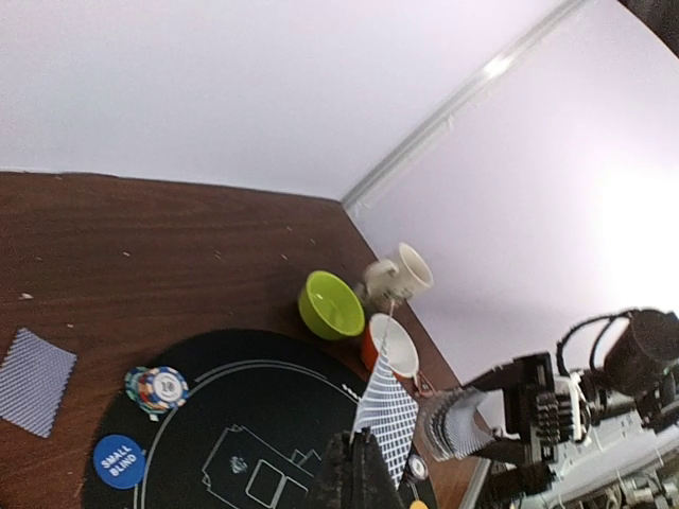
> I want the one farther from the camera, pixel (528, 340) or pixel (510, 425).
Pixel (528, 340)
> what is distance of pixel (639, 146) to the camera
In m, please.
Around 0.594m
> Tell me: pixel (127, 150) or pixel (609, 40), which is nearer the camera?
Pixel (127, 150)
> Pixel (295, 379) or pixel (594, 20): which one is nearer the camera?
Pixel (295, 379)
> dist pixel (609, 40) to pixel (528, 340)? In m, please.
Around 0.777m
